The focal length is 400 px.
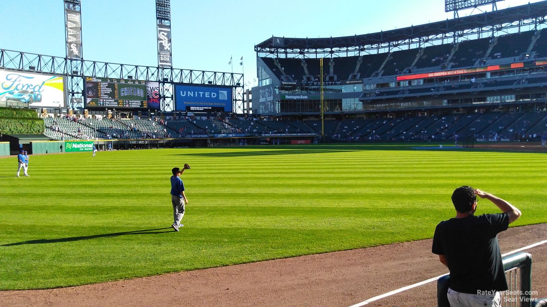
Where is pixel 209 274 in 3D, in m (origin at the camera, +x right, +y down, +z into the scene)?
(-1.21, 2.28, 7.53)

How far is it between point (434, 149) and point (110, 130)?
170 feet

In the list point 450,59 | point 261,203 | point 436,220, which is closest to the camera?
point 436,220

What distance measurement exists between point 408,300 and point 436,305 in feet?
1.28

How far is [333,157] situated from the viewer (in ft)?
112

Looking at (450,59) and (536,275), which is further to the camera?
(450,59)

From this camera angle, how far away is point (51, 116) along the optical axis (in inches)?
2552

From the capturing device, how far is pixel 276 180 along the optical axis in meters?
19.4

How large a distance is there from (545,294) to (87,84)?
70.7m

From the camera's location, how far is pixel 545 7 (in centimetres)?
6862

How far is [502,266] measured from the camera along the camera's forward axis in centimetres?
363

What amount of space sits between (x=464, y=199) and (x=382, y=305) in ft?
9.58

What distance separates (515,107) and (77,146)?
72.4 m

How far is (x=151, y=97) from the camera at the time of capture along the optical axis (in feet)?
247

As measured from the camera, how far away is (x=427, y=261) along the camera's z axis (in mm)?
7914

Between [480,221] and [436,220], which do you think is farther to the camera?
[436,220]

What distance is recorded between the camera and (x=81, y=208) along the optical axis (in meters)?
13.6

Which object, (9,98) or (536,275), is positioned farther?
(9,98)

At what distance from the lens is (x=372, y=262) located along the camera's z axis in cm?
795

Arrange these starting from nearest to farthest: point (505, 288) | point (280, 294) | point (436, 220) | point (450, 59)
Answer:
point (505, 288) < point (280, 294) < point (436, 220) < point (450, 59)

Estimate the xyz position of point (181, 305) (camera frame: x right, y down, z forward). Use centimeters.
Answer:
(-144, 237, 623)

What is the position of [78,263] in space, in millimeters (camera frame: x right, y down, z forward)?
(-4017, 2267, 8242)

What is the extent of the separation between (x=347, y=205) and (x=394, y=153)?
25.4 metres
